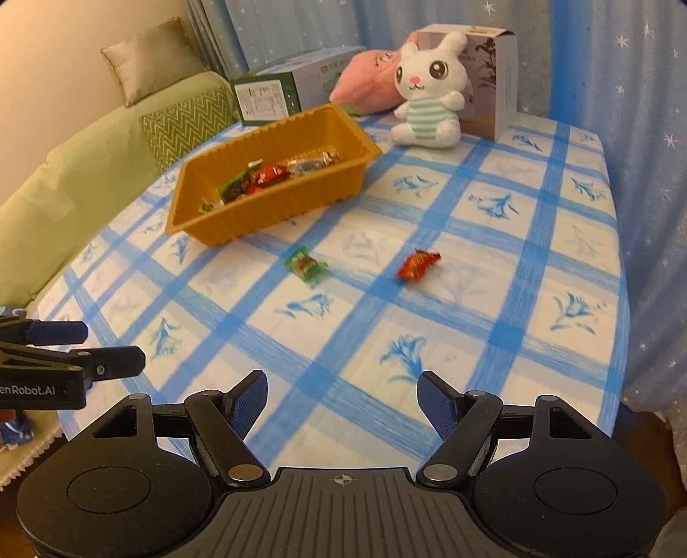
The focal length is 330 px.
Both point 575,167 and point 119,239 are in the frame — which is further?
point 119,239

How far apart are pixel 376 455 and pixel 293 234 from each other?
0.273 metres

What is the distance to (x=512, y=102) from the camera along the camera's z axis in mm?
478

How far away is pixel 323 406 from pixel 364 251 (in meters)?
0.173

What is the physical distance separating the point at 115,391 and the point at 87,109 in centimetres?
159.3

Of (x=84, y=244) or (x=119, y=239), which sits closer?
(x=119, y=239)

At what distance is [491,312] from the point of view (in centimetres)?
27.5

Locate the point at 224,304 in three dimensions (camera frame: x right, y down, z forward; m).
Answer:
(-0.130, 0.026, 0.345)

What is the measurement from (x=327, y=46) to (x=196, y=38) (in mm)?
957

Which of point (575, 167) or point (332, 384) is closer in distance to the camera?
point (332, 384)

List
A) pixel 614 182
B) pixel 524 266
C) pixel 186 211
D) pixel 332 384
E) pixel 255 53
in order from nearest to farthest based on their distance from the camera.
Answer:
pixel 332 384
pixel 524 266
pixel 186 211
pixel 614 182
pixel 255 53

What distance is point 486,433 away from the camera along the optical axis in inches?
2.69

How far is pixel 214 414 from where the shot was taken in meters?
0.078

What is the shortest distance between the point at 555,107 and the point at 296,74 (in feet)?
1.738

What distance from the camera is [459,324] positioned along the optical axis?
27.4 centimetres

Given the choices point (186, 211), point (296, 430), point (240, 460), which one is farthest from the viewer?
point (186, 211)

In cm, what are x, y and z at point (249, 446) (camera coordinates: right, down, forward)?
(-7.6, 13.3, 23.4)

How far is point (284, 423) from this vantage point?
0.799ft

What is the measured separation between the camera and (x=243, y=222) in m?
0.393

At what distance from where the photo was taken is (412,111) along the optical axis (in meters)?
0.451

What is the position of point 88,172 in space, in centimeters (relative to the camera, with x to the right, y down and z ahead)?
(-110.7, -48.5, 107.7)

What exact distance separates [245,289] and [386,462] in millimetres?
232

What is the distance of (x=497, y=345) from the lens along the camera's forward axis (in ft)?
0.829
